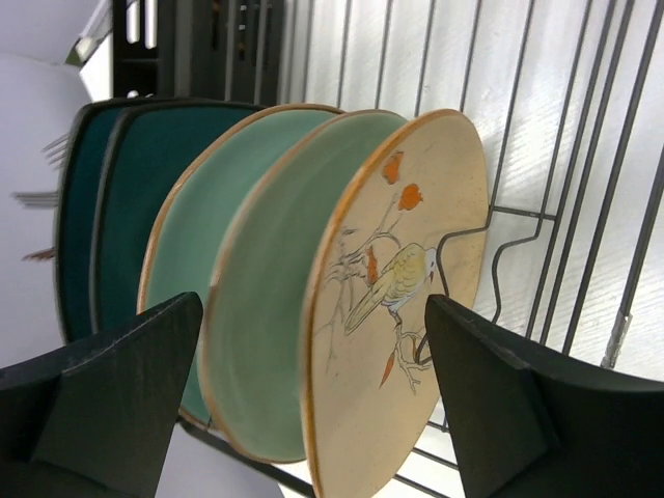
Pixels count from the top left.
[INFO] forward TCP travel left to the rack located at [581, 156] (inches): 5.2
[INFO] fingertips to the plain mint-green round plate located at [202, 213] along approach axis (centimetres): 3.9
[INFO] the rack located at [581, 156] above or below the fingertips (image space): above
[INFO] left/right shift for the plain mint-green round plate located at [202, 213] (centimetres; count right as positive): -4.7
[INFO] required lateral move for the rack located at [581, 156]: right
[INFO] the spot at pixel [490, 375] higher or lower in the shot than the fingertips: lower
